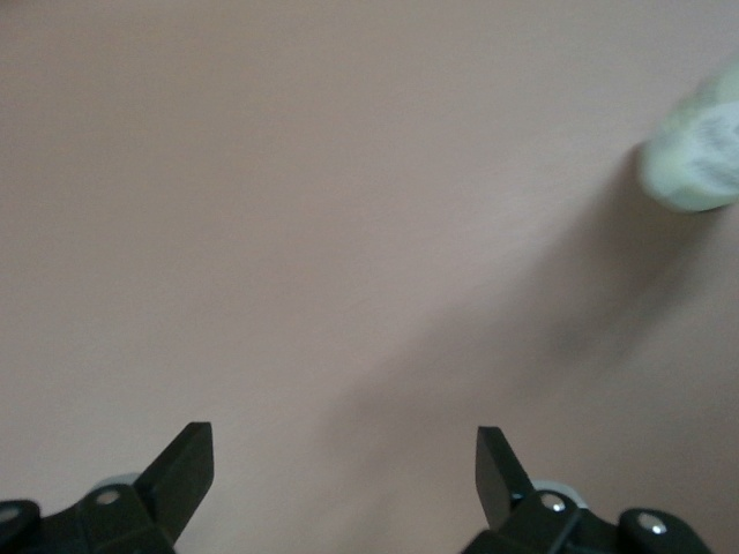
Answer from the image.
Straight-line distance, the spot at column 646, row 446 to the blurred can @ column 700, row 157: 0.177 m.
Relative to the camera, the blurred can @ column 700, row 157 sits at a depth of 0.267 m.
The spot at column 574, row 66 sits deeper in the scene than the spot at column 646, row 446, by 0.069 m.
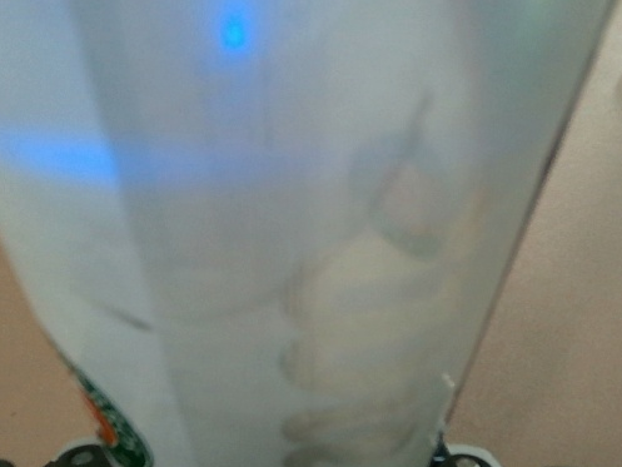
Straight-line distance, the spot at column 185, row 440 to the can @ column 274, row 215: 0.044 m.
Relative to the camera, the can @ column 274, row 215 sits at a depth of 0.060 m.
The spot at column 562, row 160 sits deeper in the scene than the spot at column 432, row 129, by 0.302 m.
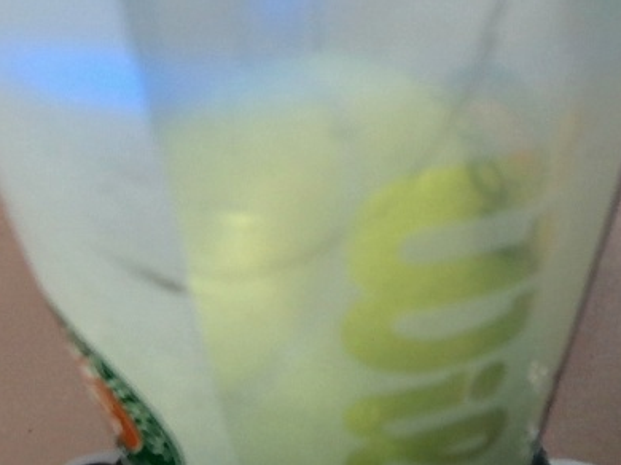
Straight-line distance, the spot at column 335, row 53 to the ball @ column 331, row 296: 0.029 m.
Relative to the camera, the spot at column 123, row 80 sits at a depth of 0.065 m.
